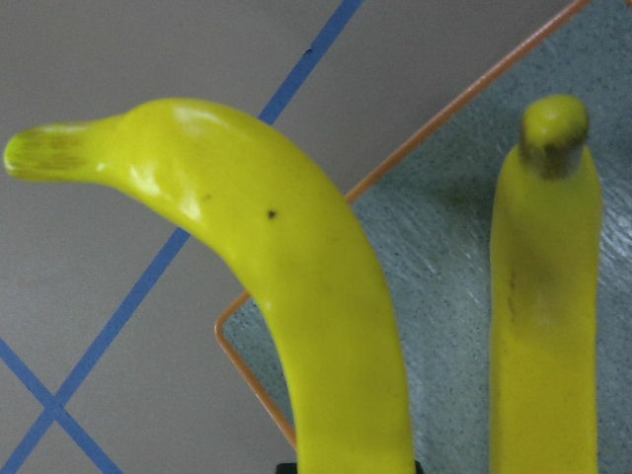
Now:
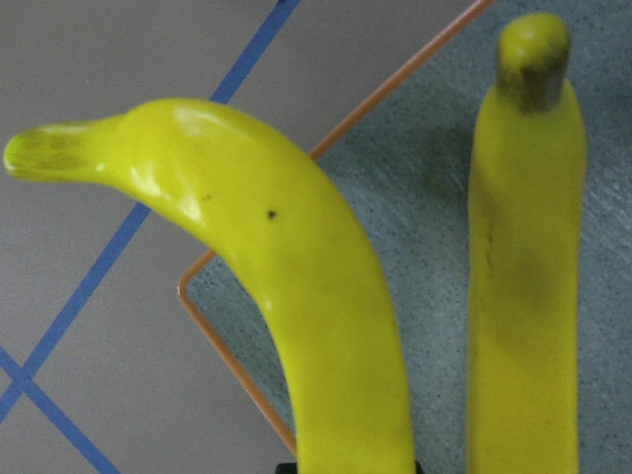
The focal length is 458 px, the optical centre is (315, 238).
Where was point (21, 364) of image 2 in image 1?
[53, 393]
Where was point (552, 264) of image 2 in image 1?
[571, 310]
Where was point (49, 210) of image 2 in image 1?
[84, 245]
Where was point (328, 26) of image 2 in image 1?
[352, 75]
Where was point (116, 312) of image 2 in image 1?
[146, 343]
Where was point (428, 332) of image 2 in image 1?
[451, 370]
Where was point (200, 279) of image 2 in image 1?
[236, 320]
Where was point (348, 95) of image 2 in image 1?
[371, 140]
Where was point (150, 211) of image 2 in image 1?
[181, 247]
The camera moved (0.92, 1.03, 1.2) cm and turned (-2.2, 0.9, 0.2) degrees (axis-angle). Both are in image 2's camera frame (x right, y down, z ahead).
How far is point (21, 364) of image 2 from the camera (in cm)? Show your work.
Match in image 1: (53, 393)
Lens distortion: small
Without the rotation = (53, 393) rotated by (2.2, -0.9, -0.2) degrees = (47, 376)
Disparity in x = 47 − 21 = 26 px
Pixels from centre = 47 − 315 = -268 px
Depth = (focal length × move right − pixels from centre × move ahead) / disparity = (458 × 0.92 − (-268) × 1.2) / 26 = (421.36 − (-321.6)) / 26 = 742.96 / 26 = 28.6 cm
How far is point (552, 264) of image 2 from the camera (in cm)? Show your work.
Match in image 1: (571, 310)
Lens distortion: small
Without the rotation = (571, 310) rotated by (2.2, -0.9, -0.2) degrees = (561, 291)
Disparity in y = 291 − 264 = 27 px
Pixels from centre = 291 − 238 = 53 px
Depth = (focal length × move down − pixels from centre × move ahead) / disparity = (458 × 1.03 − 53 × 1.2) / 27 = (471.74 − 63.6) / 27 = 408.14 / 27 = 15.1 cm
